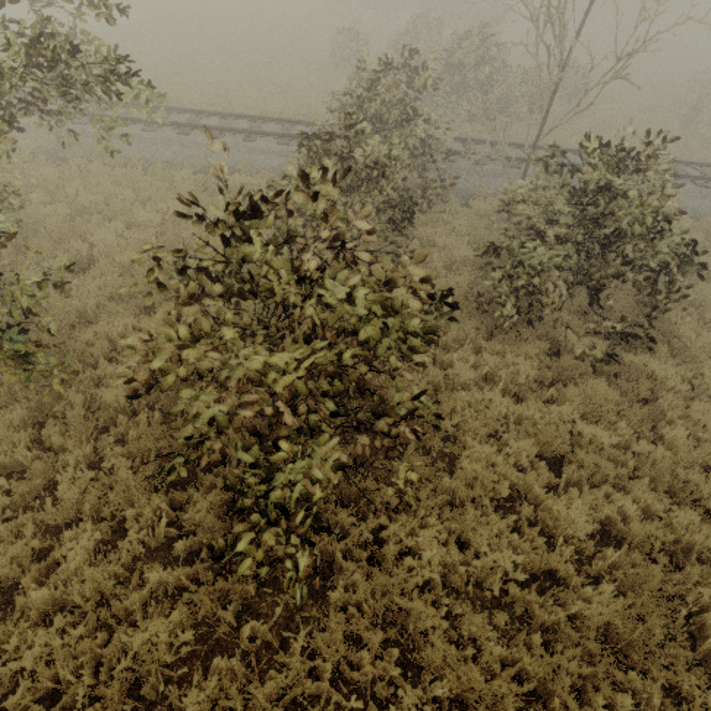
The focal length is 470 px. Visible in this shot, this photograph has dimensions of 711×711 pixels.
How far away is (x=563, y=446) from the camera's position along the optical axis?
22.4ft

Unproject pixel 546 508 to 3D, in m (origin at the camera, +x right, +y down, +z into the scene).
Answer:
(2.42, 1.95, 6.22)

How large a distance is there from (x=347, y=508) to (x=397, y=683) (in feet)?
6.19

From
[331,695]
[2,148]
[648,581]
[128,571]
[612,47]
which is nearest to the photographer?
[331,695]

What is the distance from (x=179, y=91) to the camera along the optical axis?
16.4m

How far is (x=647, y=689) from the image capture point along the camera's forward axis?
4831 mm

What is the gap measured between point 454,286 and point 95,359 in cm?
645

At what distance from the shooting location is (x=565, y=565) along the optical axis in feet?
17.4

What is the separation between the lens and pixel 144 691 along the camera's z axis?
403cm

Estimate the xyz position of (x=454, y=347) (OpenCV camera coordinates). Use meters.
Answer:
(1.74, -0.16, 8.52)

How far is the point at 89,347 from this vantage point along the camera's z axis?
7.18 metres

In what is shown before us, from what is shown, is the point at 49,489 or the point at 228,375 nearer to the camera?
the point at 228,375

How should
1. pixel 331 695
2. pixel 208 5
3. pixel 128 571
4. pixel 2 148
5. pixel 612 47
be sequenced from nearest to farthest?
pixel 331 695, pixel 128 571, pixel 2 148, pixel 208 5, pixel 612 47

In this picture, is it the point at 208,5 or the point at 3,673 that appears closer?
the point at 3,673

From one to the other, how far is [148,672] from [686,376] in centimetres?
908

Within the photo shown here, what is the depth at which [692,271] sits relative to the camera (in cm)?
772

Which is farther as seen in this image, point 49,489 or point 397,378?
point 49,489

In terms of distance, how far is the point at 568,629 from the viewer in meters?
4.82

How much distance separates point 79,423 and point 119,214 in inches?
242

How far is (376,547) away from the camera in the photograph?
5301mm

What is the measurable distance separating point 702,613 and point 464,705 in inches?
120
